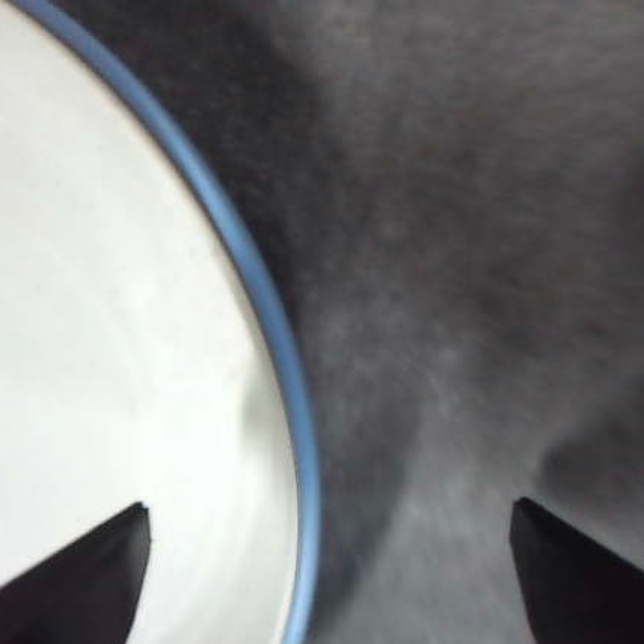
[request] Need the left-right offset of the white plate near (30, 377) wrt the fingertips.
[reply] Left 6.9 cm.
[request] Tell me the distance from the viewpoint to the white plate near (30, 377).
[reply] About 15.5 cm.
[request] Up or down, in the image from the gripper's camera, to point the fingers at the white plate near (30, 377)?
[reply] Up.
